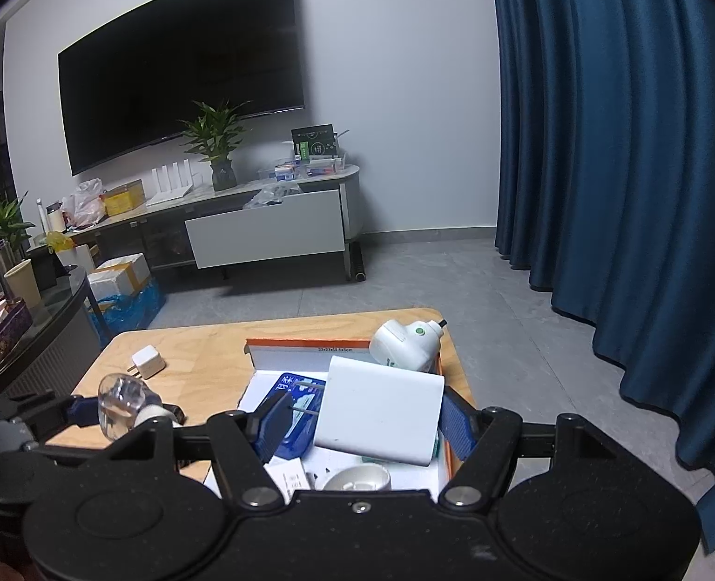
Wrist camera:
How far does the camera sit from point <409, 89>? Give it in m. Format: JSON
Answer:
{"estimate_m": 1.366}
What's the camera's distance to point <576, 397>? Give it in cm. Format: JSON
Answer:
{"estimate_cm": 76.1}
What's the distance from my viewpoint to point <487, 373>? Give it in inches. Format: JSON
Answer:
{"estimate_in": 35.3}
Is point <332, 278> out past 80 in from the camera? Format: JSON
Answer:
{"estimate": false}
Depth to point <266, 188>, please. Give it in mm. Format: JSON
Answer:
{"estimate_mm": 1204}
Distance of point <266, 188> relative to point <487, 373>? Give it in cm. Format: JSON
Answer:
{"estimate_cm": 96.7}
